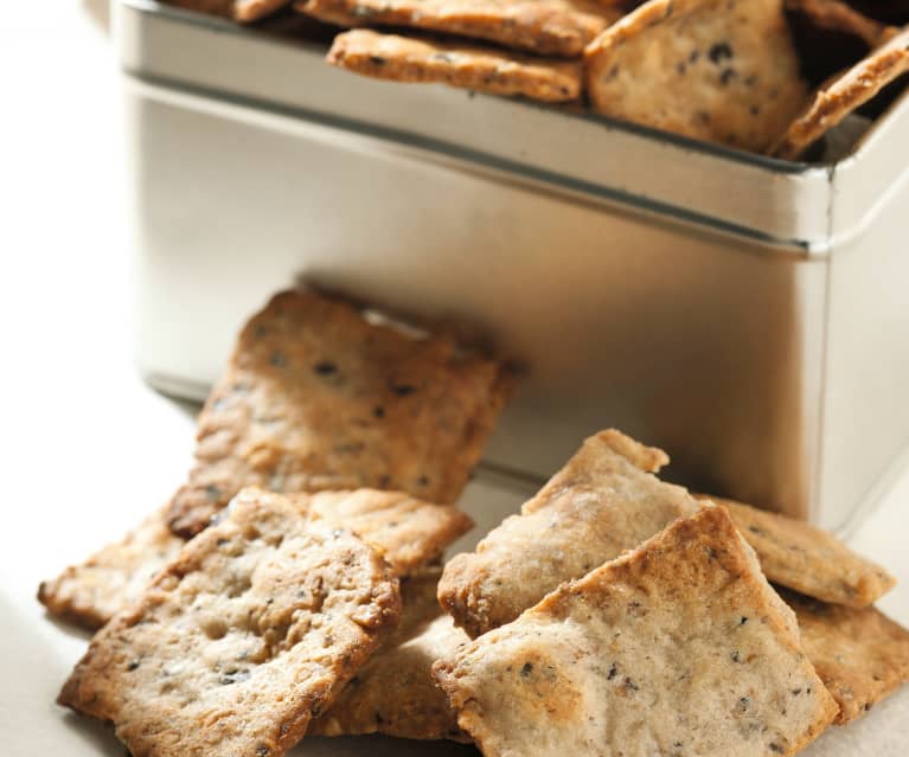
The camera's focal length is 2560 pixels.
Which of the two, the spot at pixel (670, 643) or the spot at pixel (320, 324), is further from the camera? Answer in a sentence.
Of the two, the spot at pixel (670, 643) and the spot at pixel (320, 324), the farther is the spot at pixel (320, 324).

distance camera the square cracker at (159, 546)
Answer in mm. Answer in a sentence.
The z-distance from the camera to the square cracker at (159, 546) is 375 mm.

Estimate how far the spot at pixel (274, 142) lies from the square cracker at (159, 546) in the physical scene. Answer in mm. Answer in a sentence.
The spot at pixel (274, 142) lies at a distance from the square cracker at (159, 546) of about 66 mm.

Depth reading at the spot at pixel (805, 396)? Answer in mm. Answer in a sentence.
From the lens, the spot at pixel (805, 396) is about 373 mm away.

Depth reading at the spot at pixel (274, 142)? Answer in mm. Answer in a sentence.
In this image, the depth of the spot at pixel (274, 142) is roughly 394 mm.

